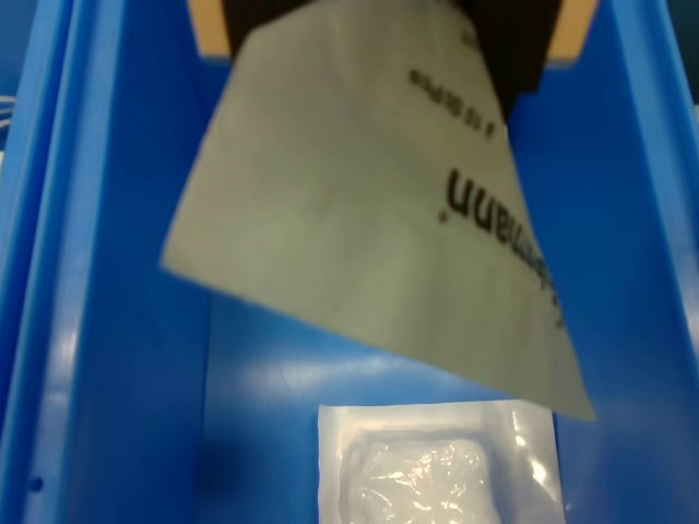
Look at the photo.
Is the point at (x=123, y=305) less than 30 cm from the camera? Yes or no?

yes

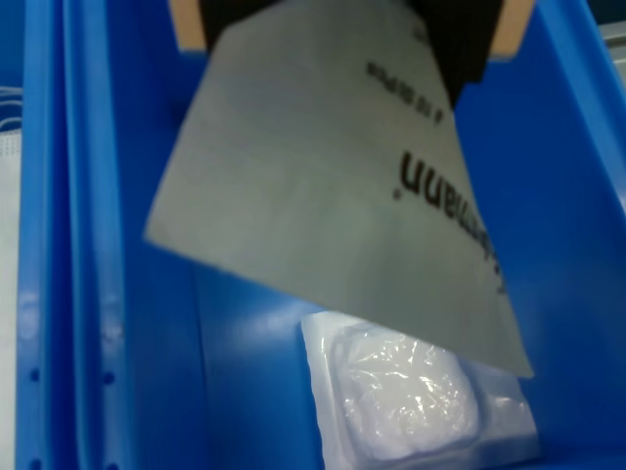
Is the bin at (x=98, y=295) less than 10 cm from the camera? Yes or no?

no

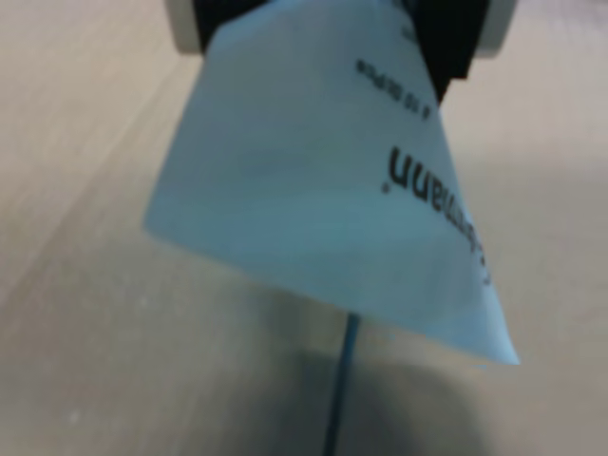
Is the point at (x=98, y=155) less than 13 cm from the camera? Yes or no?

no

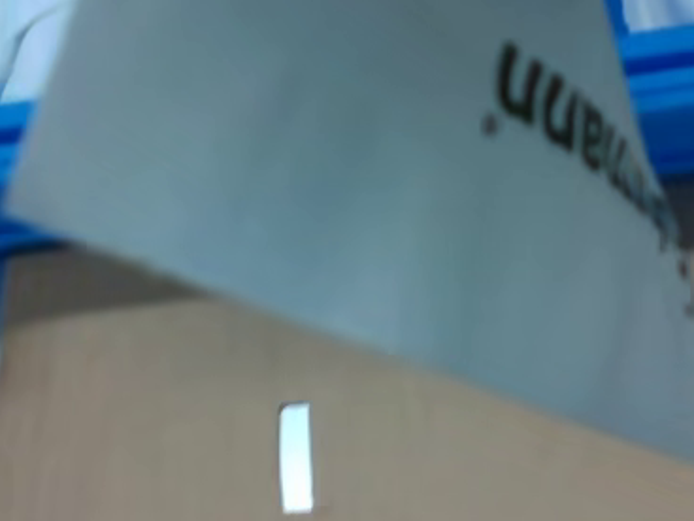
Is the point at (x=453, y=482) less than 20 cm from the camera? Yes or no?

no

